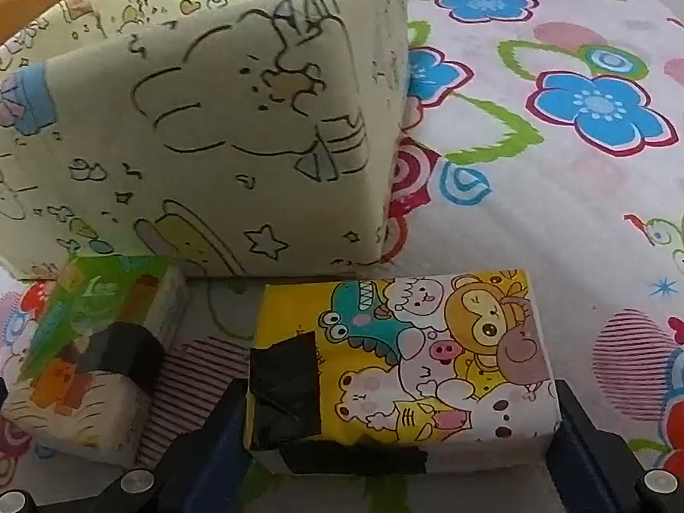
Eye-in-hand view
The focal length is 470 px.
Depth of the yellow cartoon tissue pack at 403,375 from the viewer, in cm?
10.7 cm
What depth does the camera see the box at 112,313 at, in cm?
13.3 cm
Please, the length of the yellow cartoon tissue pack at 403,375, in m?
0.071 m
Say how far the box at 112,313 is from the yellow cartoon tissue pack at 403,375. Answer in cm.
9.9 cm
